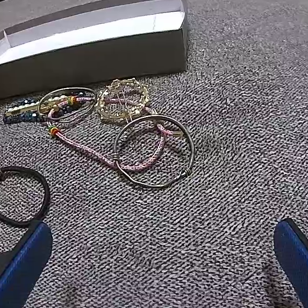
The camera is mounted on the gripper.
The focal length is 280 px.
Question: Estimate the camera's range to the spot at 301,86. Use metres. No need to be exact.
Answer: 0.18 metres

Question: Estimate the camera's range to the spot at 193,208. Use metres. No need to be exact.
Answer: 0.15 metres

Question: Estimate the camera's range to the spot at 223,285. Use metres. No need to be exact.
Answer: 0.12 metres

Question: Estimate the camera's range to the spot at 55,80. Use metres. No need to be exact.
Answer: 0.23 metres

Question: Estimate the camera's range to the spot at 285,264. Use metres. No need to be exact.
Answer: 0.10 metres

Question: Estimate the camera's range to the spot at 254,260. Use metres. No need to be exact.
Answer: 0.12 metres

